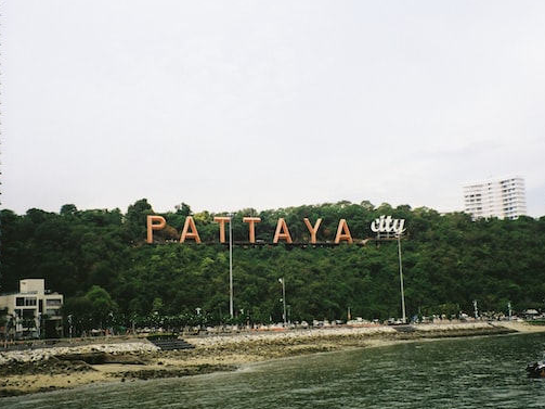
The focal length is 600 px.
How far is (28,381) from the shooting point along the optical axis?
168ft

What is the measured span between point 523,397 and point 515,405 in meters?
3.05

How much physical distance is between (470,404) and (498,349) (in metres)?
41.3

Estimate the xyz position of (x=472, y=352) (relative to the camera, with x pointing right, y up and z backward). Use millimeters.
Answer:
(24474, -18013, -71985)

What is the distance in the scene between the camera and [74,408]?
3921 cm

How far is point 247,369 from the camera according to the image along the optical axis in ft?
199

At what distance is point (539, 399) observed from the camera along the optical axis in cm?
3657

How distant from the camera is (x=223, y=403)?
39125 mm

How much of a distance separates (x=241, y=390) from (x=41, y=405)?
14.0m

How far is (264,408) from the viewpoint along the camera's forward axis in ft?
121

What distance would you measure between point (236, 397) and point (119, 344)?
116ft

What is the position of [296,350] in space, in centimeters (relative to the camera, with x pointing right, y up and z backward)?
(320, -1960, -7937)

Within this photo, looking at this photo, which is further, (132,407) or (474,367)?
(474,367)

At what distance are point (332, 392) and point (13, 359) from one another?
1357 inches

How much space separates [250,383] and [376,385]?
10.4 metres

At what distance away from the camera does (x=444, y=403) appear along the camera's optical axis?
3674 centimetres

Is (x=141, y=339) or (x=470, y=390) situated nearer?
(x=470, y=390)

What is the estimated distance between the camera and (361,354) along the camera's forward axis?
75.2 metres

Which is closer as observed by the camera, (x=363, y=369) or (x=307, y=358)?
(x=363, y=369)

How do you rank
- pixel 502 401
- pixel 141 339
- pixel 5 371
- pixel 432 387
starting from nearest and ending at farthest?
pixel 502 401
pixel 432 387
pixel 5 371
pixel 141 339

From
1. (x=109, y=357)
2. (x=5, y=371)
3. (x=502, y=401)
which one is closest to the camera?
(x=502, y=401)

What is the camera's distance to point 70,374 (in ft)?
181

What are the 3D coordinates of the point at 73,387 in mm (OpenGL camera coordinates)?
(-16509, -15193, -49441)
